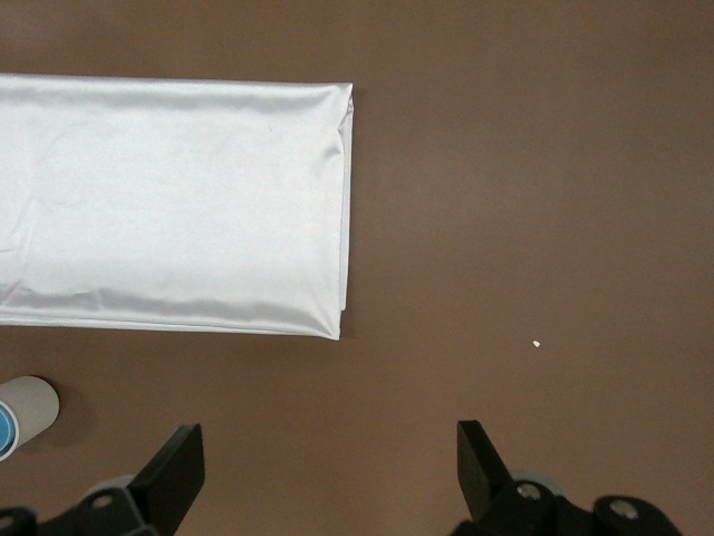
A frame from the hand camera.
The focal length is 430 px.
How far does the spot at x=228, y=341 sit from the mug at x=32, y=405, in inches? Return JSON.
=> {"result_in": 11.1}
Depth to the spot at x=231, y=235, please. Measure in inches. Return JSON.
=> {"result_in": 23.9}
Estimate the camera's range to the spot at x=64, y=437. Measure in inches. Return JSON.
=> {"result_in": 25.8}
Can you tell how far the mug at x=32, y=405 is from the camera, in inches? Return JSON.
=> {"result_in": 23.6}
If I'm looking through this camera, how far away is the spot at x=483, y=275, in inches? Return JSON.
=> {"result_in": 23.9}
